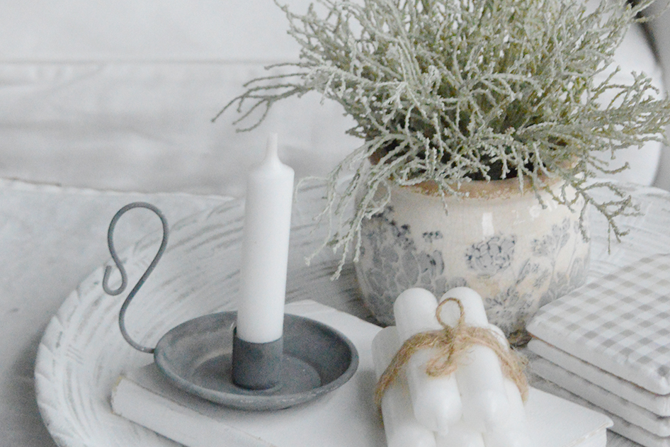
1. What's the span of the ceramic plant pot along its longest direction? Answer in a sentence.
It comes to about 12.1 centimetres.
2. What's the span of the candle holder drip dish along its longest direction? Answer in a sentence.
It comes to about 12.5 centimetres.
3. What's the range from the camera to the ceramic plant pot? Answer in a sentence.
It's about 116.2 centimetres away.
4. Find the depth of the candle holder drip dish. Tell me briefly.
Approximately 111.5 centimetres.
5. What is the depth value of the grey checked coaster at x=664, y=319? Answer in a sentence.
I'd say 113.5 centimetres.
